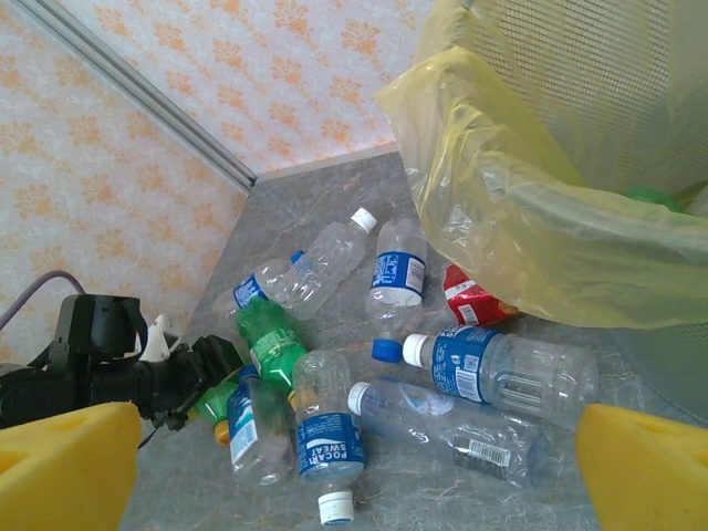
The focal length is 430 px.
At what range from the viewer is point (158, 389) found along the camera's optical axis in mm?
468

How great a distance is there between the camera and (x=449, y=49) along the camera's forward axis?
0.620ft

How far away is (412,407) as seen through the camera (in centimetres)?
37.3

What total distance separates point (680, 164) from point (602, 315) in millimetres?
277

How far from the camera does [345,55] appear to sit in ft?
1.917

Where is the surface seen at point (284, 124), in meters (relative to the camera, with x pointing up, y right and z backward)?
(0.240, -0.129, -0.754)

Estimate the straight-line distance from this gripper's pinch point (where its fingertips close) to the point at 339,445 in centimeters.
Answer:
33.2

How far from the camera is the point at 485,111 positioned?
0.170 metres

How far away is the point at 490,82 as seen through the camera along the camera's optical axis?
7.53 inches

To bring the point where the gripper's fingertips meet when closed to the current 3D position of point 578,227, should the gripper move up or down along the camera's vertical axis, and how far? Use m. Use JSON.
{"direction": "up", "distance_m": 0.045}

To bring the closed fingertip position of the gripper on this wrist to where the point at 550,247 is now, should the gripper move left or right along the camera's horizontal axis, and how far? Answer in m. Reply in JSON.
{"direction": "right", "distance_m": 0.058}

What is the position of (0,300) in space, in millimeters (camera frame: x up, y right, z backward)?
(-55, -515, -616)

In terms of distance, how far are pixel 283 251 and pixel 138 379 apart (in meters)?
0.303

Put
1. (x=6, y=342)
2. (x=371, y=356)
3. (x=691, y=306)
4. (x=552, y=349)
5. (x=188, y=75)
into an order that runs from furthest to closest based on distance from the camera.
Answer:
(x=188, y=75)
(x=6, y=342)
(x=371, y=356)
(x=552, y=349)
(x=691, y=306)

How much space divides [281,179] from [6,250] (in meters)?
0.440

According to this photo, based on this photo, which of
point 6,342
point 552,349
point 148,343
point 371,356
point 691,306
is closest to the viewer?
point 691,306

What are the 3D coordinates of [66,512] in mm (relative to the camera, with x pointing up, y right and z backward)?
(-42, -48, -71)

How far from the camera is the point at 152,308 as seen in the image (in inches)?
30.83

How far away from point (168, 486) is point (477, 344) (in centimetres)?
48.0

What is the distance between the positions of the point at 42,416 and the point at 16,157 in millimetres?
451

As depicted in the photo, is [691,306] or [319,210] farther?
[319,210]

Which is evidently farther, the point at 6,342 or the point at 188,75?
the point at 188,75

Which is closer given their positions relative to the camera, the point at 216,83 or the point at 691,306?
the point at 691,306

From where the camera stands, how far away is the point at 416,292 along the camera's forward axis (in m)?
0.459

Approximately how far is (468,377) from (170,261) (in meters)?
0.647

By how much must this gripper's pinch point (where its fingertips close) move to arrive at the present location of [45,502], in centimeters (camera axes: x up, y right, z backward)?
(-0.2, -4.9, 2.7)

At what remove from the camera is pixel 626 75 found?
27.1cm
